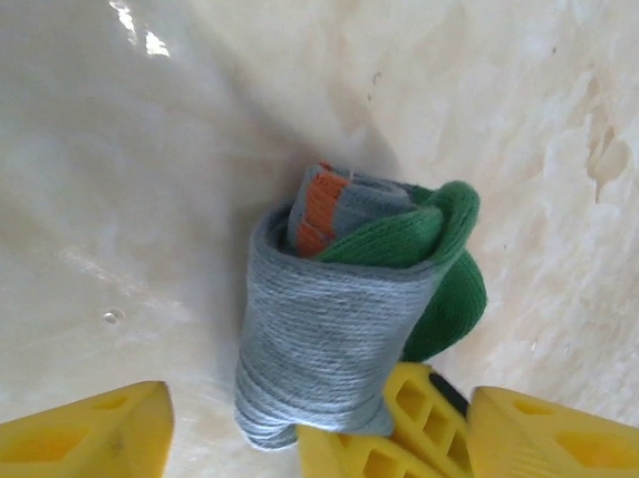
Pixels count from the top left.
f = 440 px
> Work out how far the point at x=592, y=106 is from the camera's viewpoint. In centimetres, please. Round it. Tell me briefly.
The point at x=592, y=106 appears at a camera distance of 19 centimetres.
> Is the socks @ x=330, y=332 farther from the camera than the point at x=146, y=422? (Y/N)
Y
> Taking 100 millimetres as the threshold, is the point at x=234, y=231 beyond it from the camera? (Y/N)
Y
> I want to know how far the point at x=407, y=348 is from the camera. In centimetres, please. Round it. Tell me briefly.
Relative to the camera, the point at x=407, y=348 sits at a depth of 17 centimetres.
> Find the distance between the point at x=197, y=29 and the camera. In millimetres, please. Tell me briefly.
The point at x=197, y=29 has a depth from the camera of 103 millimetres.
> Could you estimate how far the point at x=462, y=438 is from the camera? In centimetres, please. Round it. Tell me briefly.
The distance from the camera to the point at x=462, y=438 is 15 centimetres.
